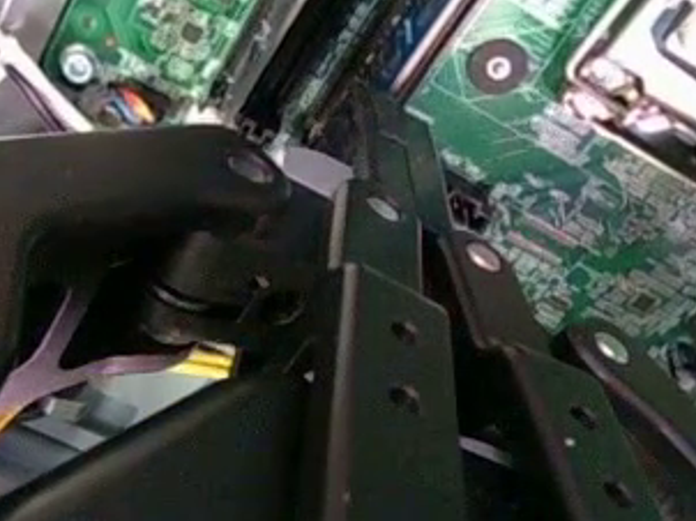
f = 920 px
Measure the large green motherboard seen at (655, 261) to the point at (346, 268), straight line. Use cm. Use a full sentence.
The distance of the large green motherboard seen at (655, 261) from the point at (346, 268) is about 12.9cm.
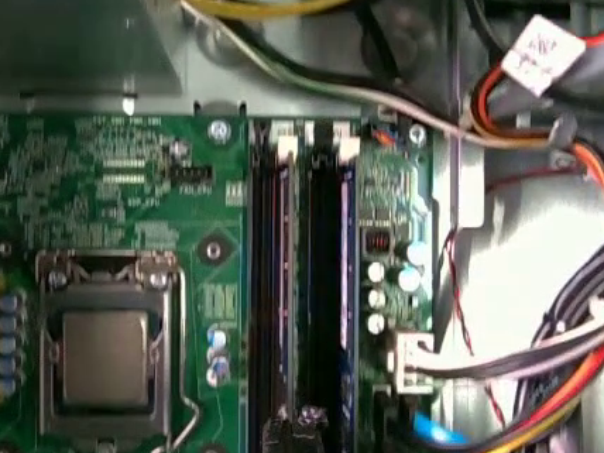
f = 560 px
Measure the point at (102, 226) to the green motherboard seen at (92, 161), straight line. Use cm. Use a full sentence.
The distance of the point at (102, 226) from the green motherboard seen at (92, 161) is about 2.4cm.
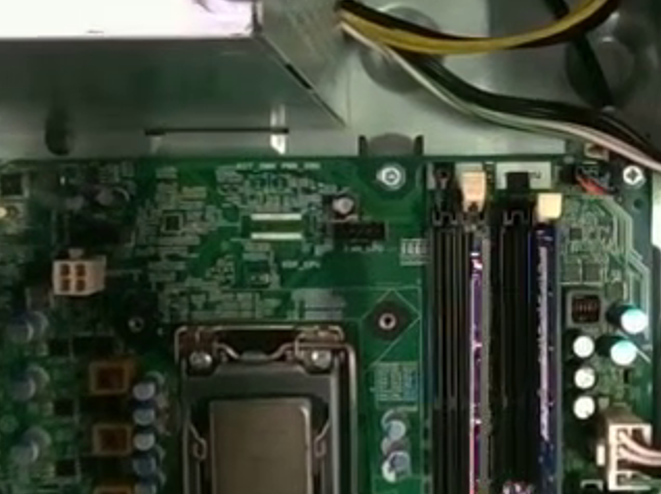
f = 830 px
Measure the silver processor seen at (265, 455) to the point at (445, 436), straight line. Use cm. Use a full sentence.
The distance of the silver processor seen at (265, 455) from the point at (445, 436) is about 5.3cm.
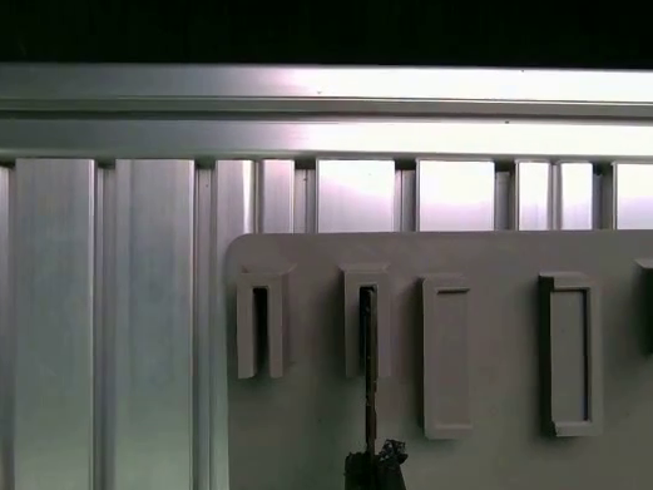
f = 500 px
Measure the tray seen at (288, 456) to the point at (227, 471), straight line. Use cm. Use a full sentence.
The distance of the tray seen at (288, 456) from the point at (227, 471) is about 2.6cm.
